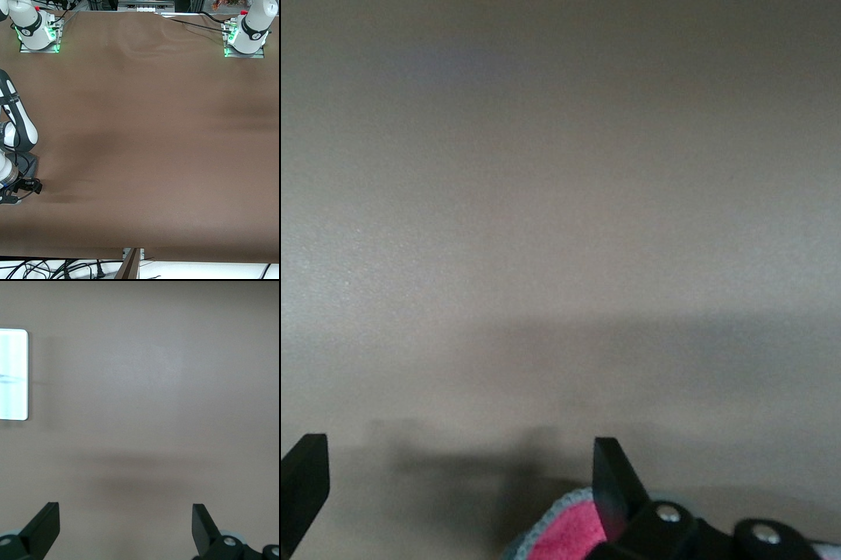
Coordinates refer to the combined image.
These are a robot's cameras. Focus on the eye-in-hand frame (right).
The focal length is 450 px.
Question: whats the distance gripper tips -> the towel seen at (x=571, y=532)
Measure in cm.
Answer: 4.8

